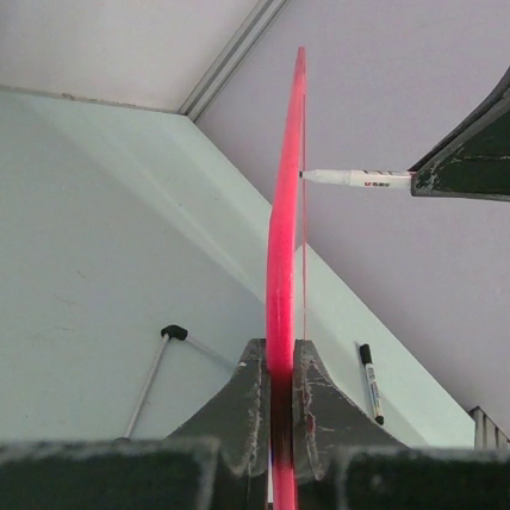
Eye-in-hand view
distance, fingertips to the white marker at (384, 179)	19 cm
